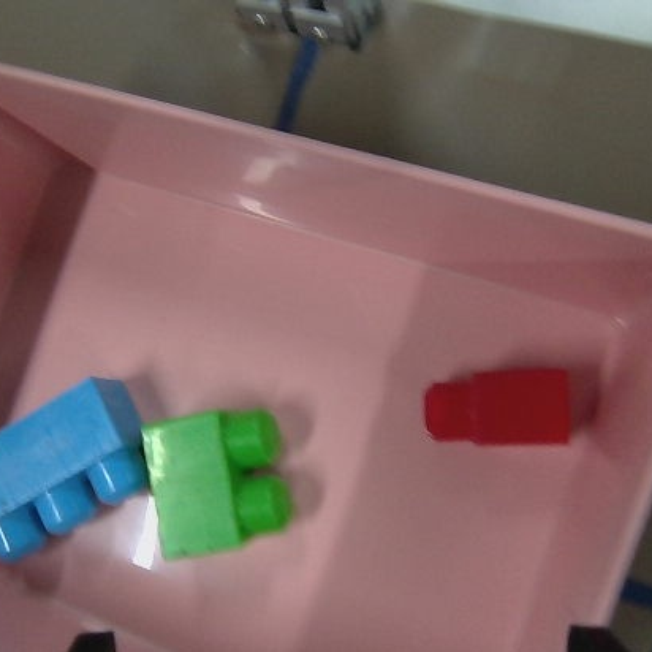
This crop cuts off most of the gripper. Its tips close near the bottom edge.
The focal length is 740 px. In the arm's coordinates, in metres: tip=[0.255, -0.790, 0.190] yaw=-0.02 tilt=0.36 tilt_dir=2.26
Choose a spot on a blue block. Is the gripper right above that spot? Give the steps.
Blue block: at (35, 478)
Spot straight below the gripper: (409, 567)
Offset right in the picture ≈ -0.172 m
Offset up in the picture ≈ 0.044 m
Picture right, in the arm's axes = (cos(yaw), sin(yaw)) = (cos(-0.02), sin(-0.02)) = (1.000, -0.020)
Picture up, in the arm's axes = (-sin(yaw), cos(yaw)) = (0.020, 1.000)
Move = offset right × picture right + offset up × picture up = -0.172 × (1.000, -0.020) + 0.044 × (0.020, 1.000) = (-0.171, 0.047) m
Goal = tip + move = (0.255, -0.790) + (-0.171, 0.047) = (0.084, -0.743) m
Length of the move = √((-0.171)² + 0.047²) = 0.177 m
Lined up (within 0.02 m)? 0.177 ≥ 0.02, so no
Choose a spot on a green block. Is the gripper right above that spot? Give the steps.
Green block: at (214, 505)
Spot straight below the gripper: (409, 567)
Offset right in the picture ≈ -0.082 m
Offset up in the picture ≈ 0.029 m
Picture right, in the arm's axes = (cos(yaw), sin(yaw)) = (cos(-0.02), sin(-0.02)) = (1.000, -0.020)
Picture up, in the arm's axes = (-sin(yaw), cos(yaw)) = (0.020, 1.000)
Move = offset right × picture right + offset up × picture up = -0.082 × (1.000, -0.020) + 0.029 × (0.020, 1.000) = (-0.081, 0.031) m
Goal = tip + move = (0.255, -0.790) + (-0.081, 0.031) = (0.174, -0.759) m
Length of the move = √((-0.081)² + 0.031²) = 0.087 m
Lined up (within 0.02 m)? 0.087 ≥ 0.02, so no
